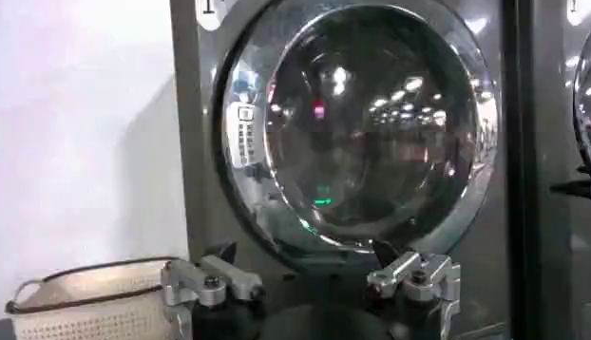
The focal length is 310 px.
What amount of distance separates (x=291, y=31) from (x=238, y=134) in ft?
0.65

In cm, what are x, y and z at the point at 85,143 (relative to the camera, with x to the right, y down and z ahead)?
(-76.9, -9.5, 113.4)

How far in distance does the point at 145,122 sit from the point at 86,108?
0.20 meters

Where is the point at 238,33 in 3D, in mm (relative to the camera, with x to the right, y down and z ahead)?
(-94, -224, 516)

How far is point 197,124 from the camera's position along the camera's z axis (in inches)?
20.22

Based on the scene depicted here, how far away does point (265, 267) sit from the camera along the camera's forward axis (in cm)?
54.0

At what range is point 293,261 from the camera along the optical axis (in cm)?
55.0

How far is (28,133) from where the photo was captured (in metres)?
1.09

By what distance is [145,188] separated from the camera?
1.19 m

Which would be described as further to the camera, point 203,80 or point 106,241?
point 106,241

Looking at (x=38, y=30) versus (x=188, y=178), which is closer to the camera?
(x=188, y=178)

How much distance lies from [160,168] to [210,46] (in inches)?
32.32

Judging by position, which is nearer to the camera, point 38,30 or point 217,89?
point 217,89

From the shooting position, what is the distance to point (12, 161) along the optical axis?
3.532ft

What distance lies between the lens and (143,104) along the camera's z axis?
118.9 centimetres

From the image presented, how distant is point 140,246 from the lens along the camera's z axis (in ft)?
3.88

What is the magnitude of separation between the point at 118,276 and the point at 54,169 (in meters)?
0.50

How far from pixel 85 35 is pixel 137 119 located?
0.34 m

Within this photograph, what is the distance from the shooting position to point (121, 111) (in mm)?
1167

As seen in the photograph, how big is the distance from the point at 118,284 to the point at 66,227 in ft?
1.29

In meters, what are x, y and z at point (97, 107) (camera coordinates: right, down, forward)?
(-0.730, -0.229, 1.146)
